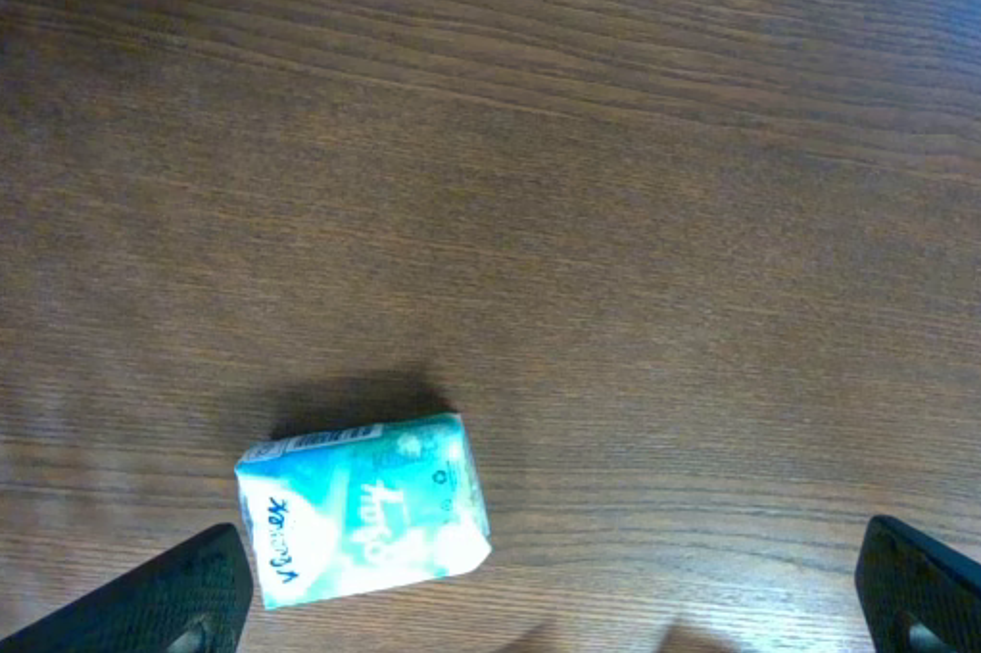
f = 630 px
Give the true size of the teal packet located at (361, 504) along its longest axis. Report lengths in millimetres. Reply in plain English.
At its longest, the teal packet located at (361, 504) measures roughly 75 mm.
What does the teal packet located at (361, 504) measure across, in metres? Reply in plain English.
Edge to edge, the teal packet located at (361, 504) spans 0.053 m.
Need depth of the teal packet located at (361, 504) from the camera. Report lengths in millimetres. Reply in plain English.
The camera is separated from the teal packet located at (361, 504) by 201 mm.
